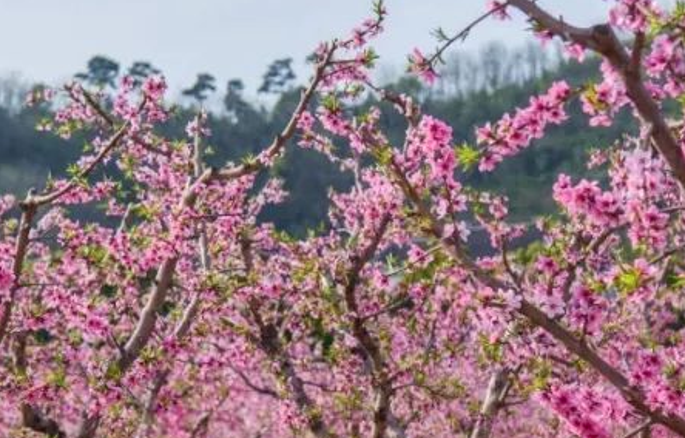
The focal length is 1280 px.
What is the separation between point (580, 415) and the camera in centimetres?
717

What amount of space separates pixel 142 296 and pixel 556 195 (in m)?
10.2

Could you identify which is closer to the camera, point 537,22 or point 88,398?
point 537,22

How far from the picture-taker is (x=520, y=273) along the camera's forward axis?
720 centimetres

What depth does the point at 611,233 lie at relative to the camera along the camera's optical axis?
888cm

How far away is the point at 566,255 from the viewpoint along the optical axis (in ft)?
33.1

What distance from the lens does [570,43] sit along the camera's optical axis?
5997mm

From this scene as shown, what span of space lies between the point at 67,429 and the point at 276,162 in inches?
388

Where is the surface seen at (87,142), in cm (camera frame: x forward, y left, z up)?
(1478, 299, 89)

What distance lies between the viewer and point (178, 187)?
12.0 metres

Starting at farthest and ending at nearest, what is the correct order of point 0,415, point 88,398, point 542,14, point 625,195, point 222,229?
point 0,415 → point 222,229 → point 88,398 → point 625,195 → point 542,14

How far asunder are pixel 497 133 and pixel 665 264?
119 centimetres

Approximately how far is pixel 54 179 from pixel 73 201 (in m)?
0.33

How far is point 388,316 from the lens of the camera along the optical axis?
18513 mm

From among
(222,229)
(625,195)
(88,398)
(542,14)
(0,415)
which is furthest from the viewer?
(0,415)

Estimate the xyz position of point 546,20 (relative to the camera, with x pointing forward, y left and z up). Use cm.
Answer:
(596, -94, 92)

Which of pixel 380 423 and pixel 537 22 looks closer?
pixel 537 22

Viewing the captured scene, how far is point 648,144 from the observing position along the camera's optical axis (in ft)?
23.1

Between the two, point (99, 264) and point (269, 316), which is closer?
point (99, 264)

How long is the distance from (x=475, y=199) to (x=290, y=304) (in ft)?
13.3

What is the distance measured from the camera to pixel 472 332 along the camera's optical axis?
69.5 feet

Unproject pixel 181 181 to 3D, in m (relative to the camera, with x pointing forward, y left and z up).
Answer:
(13.03, 1.66, 0.39)

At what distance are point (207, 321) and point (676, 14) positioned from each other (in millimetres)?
8375
